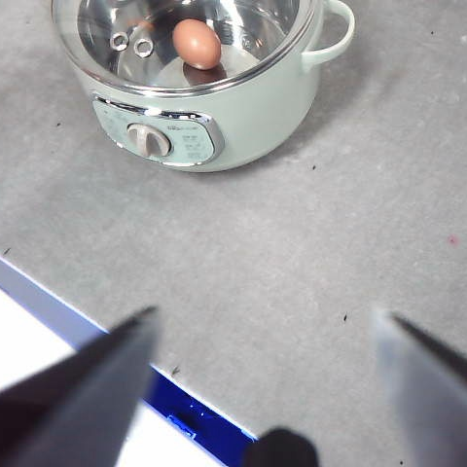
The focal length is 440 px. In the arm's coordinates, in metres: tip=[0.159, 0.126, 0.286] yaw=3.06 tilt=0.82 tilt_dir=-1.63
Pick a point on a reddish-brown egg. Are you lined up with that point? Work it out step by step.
Reddish-brown egg: at (197, 44)
Going straight down, the gripper lands at: (280, 398)
Offset right in the image ≈ -0.080 m
Offset up in the image ≈ 0.314 m
Image right, in the arm's axes = (cos(yaw), sin(yaw)) = (cos(3.06), sin(3.06)) = (-0.997, 0.082)
Image up, in the arm's axes = (-sin(yaw), cos(yaw)) = (-0.082, -0.997)
Move = offset right × image right + offset up × image up = -0.080 × (-0.997, 0.082) + 0.314 × (-0.082, -0.997) = (0.054, -0.320) m
New position = tip + move = (0.159, 0.126) + (0.054, -0.320) = (0.213, -0.194) m
Length of the move = √(0.054² + (-0.320)²) = 0.325 m
Lined up (within 0.02 m)? 0.325 ≥ 0.02, so no
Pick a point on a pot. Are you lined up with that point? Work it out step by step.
Pot: at (220, 108)
Going straight down, the gripper lands at: (280, 398)
Offset right in the image ≈ -0.050 m
Offset up in the image ≈ 0.218 m
Image right, in the arm's axes = (cos(yaw), sin(yaw)) = (cos(3.06), sin(3.06)) = (-0.997, 0.082)
Image up, in the arm's axes = (-sin(yaw), cos(yaw)) = (-0.082, -0.997)
Move = offset right × image right + offset up × image up = -0.050 × (-0.997, 0.082) + 0.218 × (-0.082, -0.997) = (0.032, -0.221) m
New position = tip + move = (0.159, 0.126) + (0.032, -0.221) = (0.191, -0.095) m
Length of the move = √(0.032² + (-0.221)²) = 0.223 m
Lined up (within 0.02 m)? 0.223 ≥ 0.02, so no
